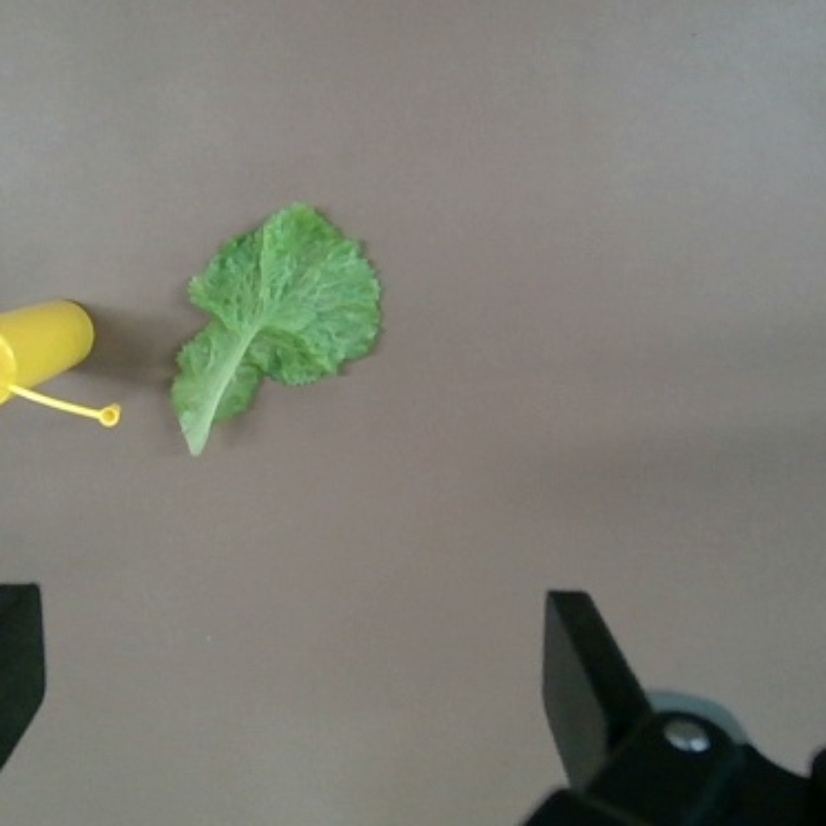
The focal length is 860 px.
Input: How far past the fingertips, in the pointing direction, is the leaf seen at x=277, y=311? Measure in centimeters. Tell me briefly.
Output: 40.0 cm along the approach axis.
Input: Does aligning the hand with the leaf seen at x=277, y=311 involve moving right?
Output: No
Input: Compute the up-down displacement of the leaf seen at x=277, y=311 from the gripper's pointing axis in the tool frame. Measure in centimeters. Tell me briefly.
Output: Nudge it 0.5 cm up.
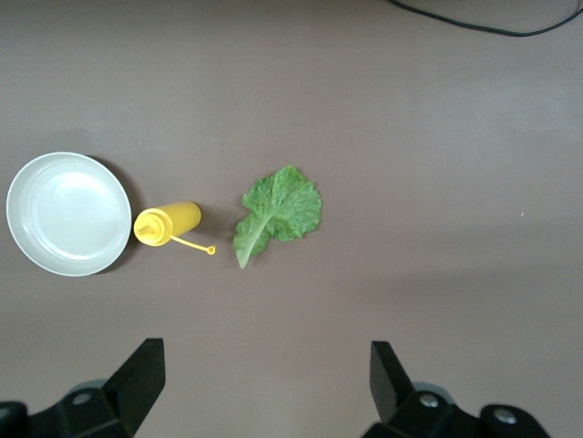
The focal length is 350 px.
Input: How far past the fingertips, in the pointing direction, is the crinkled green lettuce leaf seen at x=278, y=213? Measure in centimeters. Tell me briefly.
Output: 39.4 cm along the approach axis.
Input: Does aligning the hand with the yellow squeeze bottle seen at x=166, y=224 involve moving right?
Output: No
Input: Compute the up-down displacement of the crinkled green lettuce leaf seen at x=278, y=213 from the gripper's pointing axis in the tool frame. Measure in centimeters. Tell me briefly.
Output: Nudge it 2.6 cm up.
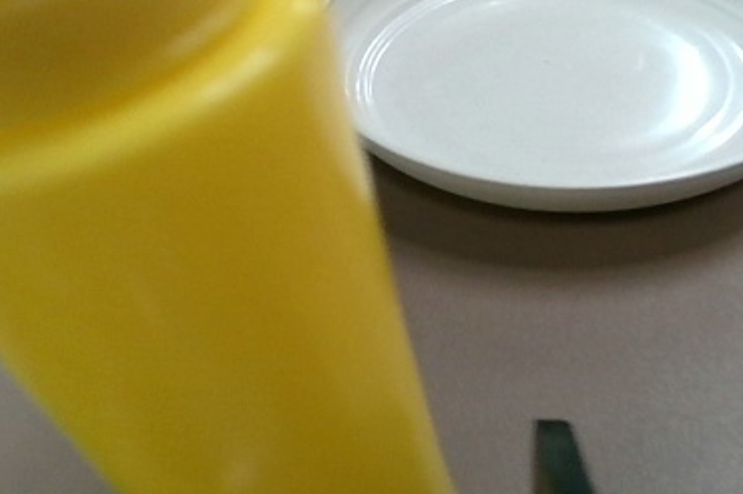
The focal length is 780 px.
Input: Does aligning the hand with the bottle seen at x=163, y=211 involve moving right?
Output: No
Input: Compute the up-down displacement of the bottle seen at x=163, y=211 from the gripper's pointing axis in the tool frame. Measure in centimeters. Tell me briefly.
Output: Nudge it 6.7 cm up.
